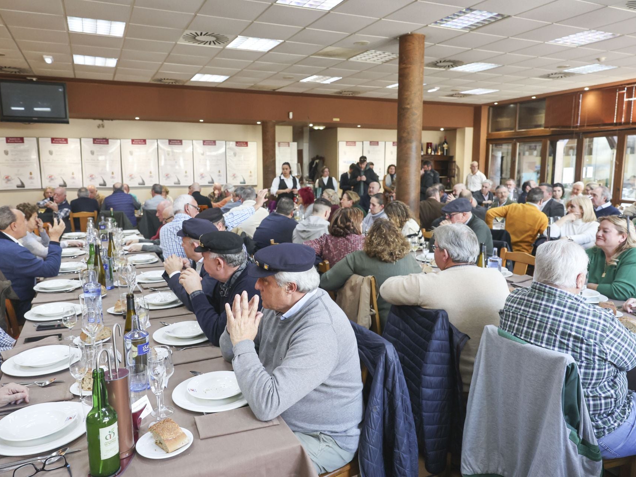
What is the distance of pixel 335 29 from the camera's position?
6.50 meters

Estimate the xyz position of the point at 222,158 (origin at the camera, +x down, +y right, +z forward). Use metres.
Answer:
(-2.16, -2.60, 12.49)

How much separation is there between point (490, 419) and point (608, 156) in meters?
11.5

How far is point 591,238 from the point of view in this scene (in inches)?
202

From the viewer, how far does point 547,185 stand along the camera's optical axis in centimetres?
843

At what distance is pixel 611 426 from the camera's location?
2.02 metres

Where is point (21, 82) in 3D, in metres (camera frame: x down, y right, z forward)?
(-3.08, -5.85, 8.96)

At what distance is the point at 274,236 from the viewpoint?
549cm

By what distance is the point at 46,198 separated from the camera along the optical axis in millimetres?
9341

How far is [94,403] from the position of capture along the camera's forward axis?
4.07ft

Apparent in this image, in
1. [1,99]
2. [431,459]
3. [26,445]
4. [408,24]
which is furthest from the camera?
[1,99]

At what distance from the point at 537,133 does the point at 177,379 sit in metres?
13.0

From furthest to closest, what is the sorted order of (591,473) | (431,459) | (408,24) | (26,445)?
(408,24), (431,459), (591,473), (26,445)

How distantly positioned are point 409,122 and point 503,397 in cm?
548

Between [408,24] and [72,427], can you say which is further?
[408,24]

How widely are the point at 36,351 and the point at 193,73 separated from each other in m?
8.31

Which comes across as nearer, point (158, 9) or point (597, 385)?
point (597, 385)

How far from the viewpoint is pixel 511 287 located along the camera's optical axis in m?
3.58

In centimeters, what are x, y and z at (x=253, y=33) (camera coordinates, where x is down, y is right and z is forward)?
(-297, -93, 666)

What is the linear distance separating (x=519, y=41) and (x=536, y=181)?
683cm

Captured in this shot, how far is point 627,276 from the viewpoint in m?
3.14

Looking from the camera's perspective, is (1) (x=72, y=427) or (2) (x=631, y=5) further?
(2) (x=631, y=5)

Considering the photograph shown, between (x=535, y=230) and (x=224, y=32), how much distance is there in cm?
500
